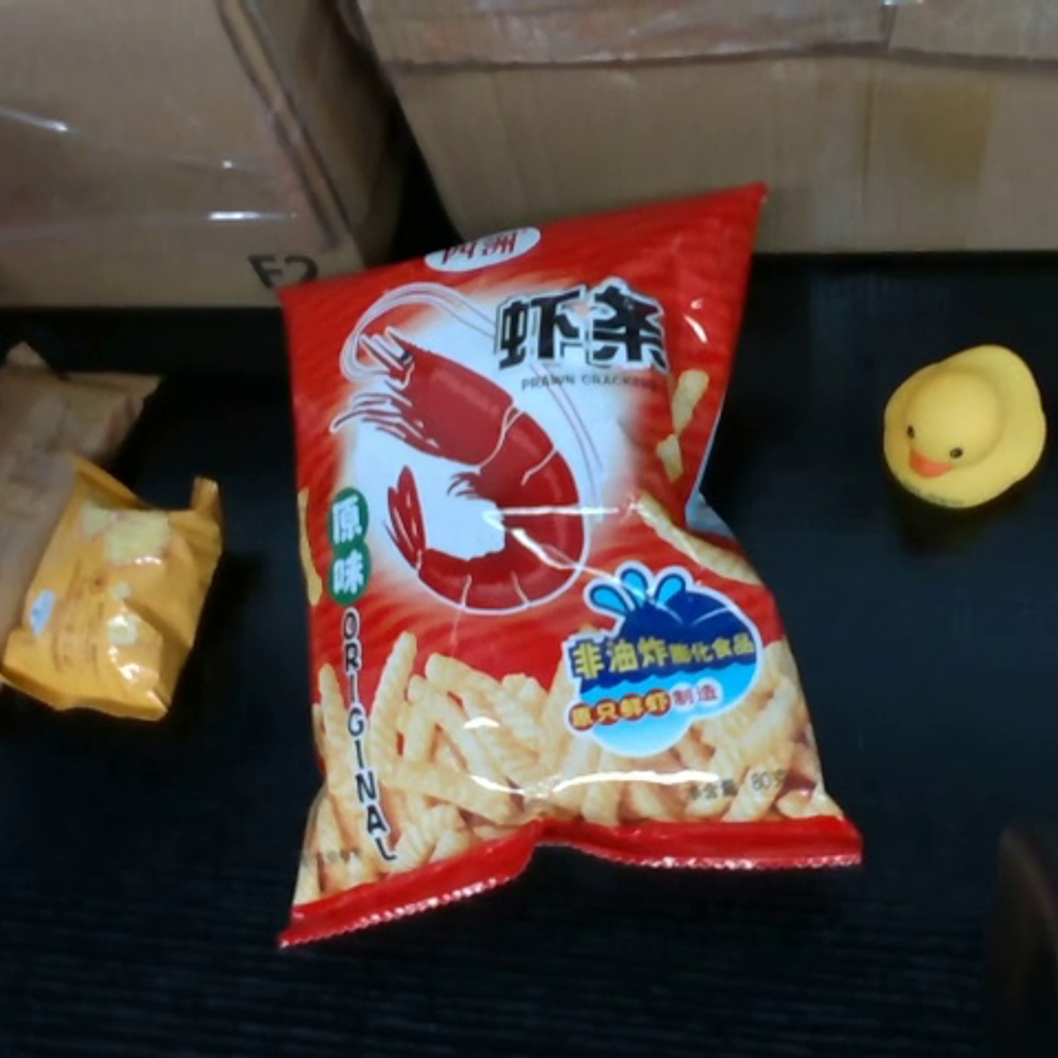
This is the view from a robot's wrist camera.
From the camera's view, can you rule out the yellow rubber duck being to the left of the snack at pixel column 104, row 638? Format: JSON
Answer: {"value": "yes"}
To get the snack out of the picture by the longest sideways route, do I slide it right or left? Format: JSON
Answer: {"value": "right"}
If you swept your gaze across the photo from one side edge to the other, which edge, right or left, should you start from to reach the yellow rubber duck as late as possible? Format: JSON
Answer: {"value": "left"}
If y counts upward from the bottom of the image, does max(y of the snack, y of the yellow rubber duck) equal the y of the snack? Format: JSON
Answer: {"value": "no"}
